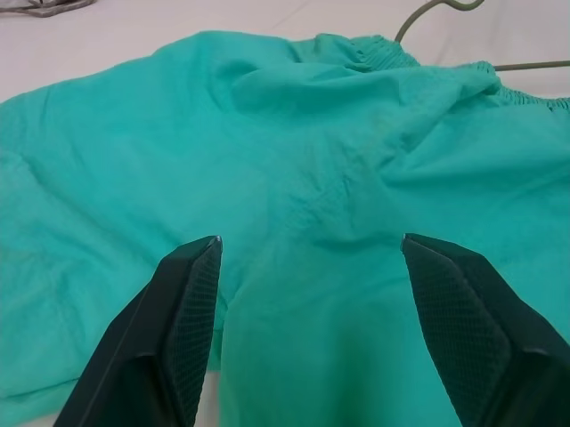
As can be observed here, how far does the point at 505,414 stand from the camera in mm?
61

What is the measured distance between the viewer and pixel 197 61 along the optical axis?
0.25 m

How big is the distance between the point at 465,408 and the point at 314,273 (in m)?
0.10

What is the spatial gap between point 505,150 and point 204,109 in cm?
18.6

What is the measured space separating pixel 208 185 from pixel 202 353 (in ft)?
0.42

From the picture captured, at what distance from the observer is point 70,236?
18.1cm

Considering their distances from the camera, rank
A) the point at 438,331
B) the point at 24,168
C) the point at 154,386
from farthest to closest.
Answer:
the point at 24,168, the point at 438,331, the point at 154,386

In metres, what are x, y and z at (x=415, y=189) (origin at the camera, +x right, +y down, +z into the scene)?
(0.071, -0.014, 0.190)

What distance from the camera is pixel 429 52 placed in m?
0.31

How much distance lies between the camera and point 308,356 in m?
0.15

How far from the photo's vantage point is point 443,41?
320 mm

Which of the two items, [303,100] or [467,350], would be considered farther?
[303,100]

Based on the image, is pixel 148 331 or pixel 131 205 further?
pixel 131 205

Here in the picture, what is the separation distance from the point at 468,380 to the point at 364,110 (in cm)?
17.2

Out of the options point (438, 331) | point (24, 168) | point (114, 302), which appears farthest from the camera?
point (24, 168)

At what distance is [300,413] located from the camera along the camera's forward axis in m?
0.14

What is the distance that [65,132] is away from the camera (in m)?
0.23

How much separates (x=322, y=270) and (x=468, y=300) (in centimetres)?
10.1

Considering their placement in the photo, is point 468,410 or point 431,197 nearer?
point 468,410

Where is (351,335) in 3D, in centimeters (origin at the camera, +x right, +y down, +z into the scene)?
(2.9, 5.3, 15.2)

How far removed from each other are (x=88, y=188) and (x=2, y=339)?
0.291 ft

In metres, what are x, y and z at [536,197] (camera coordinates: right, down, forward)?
(0.138, -0.010, 0.191)

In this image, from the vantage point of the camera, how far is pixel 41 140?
0.755 feet
